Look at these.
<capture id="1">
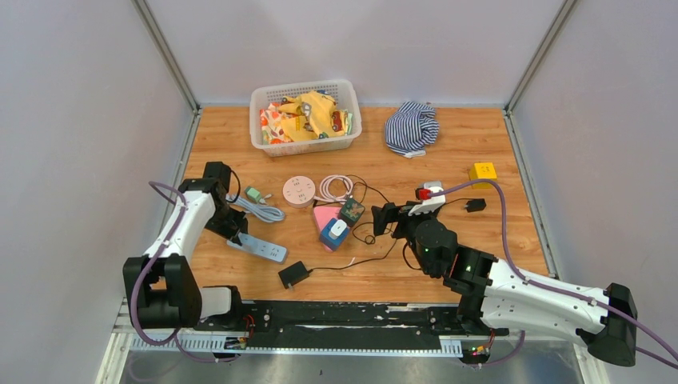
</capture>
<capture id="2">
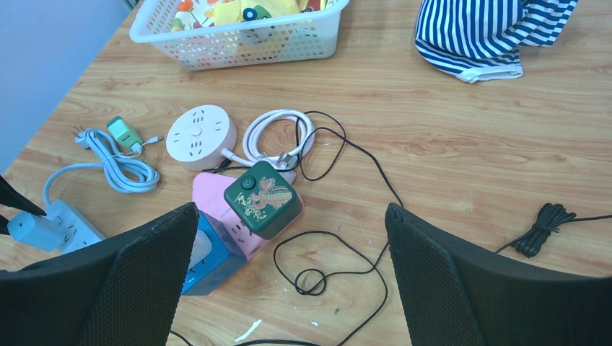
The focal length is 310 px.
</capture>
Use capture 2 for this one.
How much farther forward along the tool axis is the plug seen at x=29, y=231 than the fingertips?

95 mm

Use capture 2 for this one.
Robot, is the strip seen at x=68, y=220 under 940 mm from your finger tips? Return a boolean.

True

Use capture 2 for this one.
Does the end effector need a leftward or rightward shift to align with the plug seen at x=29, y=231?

Left

